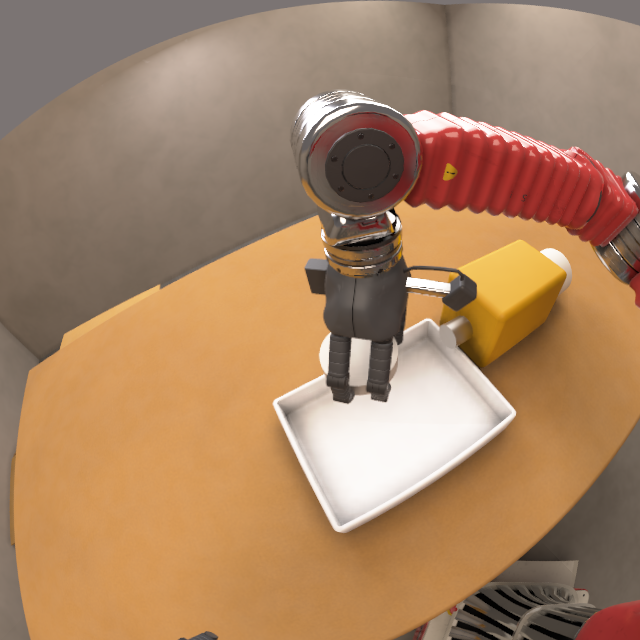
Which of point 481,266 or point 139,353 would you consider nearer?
point 481,266

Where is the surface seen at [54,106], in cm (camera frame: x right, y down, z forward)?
(-155.8, -125.3, 107.2)

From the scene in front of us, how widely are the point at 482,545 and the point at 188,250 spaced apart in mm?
2352

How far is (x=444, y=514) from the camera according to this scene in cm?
38.1

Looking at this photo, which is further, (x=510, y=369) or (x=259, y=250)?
(x=259, y=250)

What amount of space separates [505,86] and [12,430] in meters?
4.375

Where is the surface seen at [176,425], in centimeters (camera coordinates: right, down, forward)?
(-28.9, 21.2, 56.6)

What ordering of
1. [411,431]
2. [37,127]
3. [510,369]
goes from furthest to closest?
1. [37,127]
2. [510,369]
3. [411,431]

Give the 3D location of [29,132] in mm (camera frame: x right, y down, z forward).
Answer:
(-1745, -1126, 1071)

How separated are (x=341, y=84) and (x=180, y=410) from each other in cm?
225.7

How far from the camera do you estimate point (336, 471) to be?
1.497ft

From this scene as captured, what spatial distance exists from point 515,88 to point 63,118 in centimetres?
302.4

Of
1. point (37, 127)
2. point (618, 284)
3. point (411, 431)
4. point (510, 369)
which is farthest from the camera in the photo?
point (37, 127)

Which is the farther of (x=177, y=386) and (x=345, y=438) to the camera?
(x=177, y=386)

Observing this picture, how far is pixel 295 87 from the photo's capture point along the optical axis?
1705 mm

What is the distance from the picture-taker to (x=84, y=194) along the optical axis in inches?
60.07

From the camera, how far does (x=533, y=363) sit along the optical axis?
0.503 m

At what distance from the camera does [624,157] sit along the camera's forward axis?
1.096m

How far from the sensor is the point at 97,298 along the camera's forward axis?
2.013 metres

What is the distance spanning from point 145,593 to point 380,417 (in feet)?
1.760

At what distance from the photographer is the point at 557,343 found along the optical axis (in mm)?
514

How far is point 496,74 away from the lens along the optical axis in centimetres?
161.7

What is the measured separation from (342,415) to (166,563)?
41.7 cm
